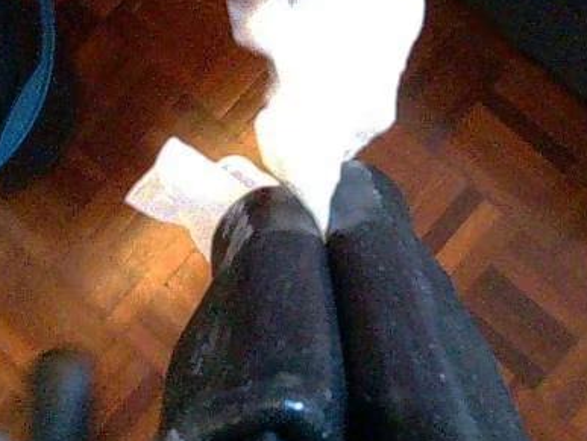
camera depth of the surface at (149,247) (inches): 26.8
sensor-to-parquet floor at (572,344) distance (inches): 27.4
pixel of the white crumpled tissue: (329,58)
